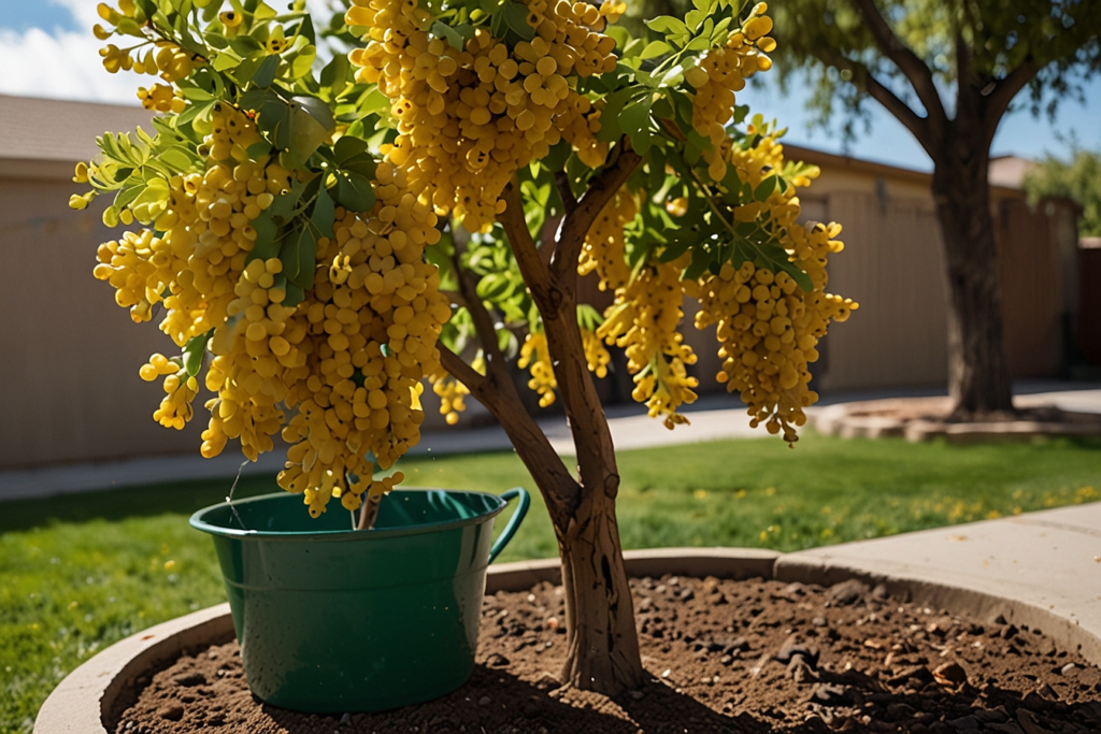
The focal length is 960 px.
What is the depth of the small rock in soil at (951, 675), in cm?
218.6
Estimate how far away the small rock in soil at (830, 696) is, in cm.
208.4
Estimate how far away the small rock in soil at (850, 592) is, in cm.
284.6
